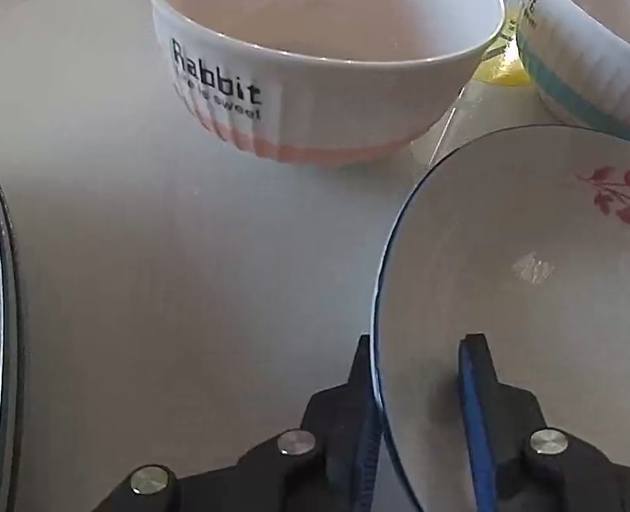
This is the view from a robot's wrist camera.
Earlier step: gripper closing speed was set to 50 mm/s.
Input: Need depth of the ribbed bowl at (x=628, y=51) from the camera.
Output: 13.5 cm
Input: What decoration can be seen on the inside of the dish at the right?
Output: It has a red leafy or floral sprig printed on it.
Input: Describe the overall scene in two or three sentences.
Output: A dark gripper reaches in from the bottom of the view, with its two jaws on either side of the rim of a pale dish. Two other bowls sit toward the top on a plain, light-coloured surface. The edge of another object shows at the far left.
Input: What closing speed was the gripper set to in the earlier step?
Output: 50 mm/s
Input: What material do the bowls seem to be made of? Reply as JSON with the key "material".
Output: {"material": "ceramic"}
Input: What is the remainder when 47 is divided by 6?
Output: The remainder is 5
